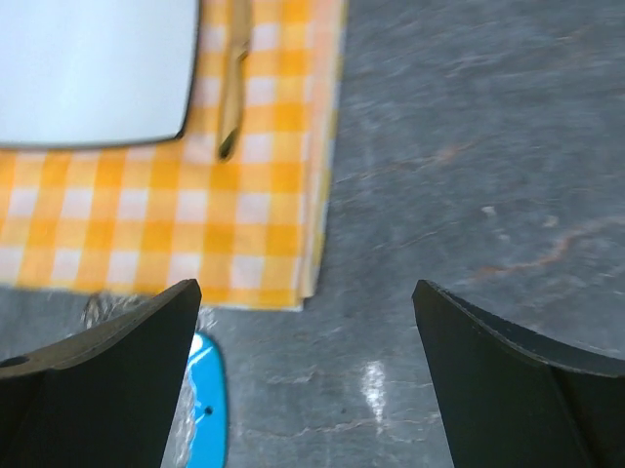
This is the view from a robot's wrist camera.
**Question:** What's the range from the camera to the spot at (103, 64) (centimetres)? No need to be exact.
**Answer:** Approx. 33cm

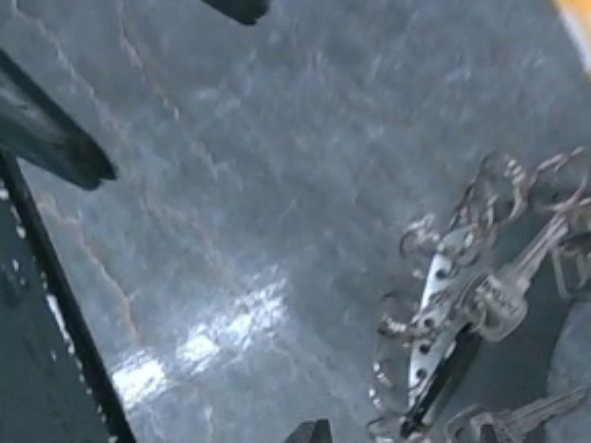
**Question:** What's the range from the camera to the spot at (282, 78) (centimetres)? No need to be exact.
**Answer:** Approx. 34cm

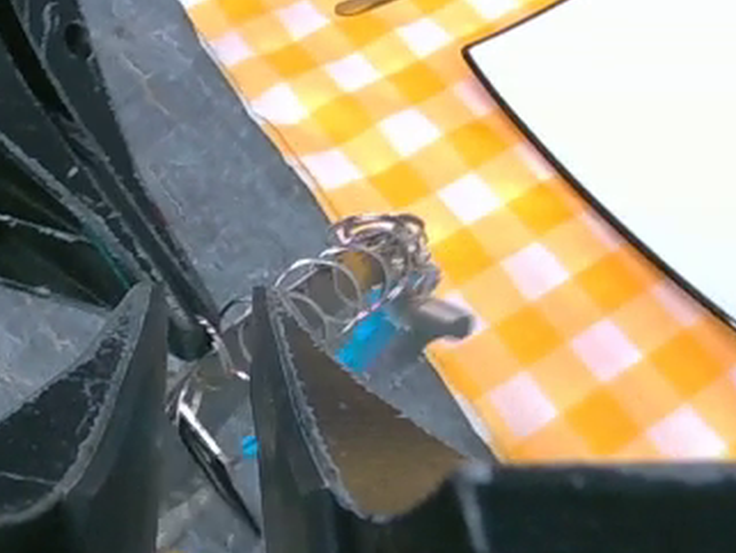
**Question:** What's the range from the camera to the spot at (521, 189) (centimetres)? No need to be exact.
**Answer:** Approx. 48cm

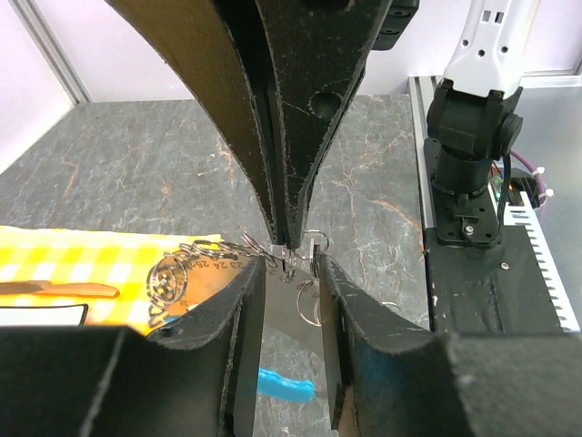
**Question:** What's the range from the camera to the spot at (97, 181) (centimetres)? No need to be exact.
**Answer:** Approx. 57cm

